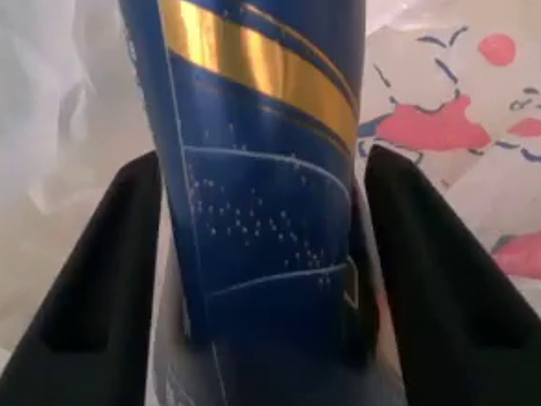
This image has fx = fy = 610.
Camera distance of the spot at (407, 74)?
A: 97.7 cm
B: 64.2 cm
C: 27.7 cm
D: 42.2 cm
C
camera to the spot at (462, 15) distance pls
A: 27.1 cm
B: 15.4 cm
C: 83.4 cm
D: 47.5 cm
A
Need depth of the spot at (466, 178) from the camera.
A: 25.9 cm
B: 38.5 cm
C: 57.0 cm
A
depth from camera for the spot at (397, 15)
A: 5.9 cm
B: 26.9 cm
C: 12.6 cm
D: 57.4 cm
B
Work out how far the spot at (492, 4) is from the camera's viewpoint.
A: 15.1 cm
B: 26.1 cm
B
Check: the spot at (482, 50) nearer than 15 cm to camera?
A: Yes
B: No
B
